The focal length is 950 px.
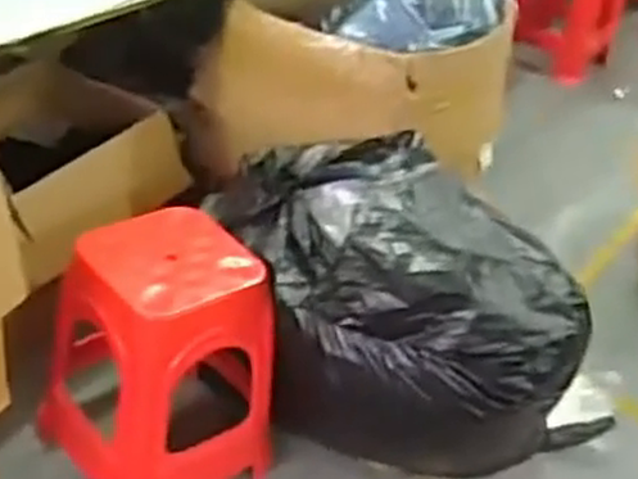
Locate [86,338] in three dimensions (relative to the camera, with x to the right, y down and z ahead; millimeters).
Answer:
(-454, 194, 1820)

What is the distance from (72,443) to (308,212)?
633 millimetres

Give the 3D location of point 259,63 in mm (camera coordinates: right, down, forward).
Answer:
(-137, -403, 2179)

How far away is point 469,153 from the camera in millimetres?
2405

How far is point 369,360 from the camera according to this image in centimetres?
170.4

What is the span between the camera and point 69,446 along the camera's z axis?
70.34 inches

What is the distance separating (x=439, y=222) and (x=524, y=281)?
6.55 inches

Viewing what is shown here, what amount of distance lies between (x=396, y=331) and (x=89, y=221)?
0.86 m

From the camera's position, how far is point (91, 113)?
238.8 centimetres

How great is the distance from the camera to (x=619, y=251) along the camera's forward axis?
2.72 metres

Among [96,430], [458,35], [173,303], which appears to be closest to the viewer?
[173,303]

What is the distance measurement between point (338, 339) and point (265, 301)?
14.7 centimetres

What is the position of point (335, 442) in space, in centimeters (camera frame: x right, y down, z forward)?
(2.8, 39.5, 188.8)

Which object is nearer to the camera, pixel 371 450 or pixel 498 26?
pixel 371 450

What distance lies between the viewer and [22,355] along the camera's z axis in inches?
71.69

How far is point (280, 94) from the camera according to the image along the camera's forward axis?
2.16 m

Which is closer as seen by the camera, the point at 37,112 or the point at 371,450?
the point at 371,450

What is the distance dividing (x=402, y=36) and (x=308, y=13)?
404mm

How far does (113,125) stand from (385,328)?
112.9cm

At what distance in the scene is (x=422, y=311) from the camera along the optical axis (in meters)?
1.59

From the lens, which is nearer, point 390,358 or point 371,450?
point 390,358

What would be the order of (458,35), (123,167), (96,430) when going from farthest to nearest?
(458,35)
(123,167)
(96,430)

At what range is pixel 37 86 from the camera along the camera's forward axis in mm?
2243
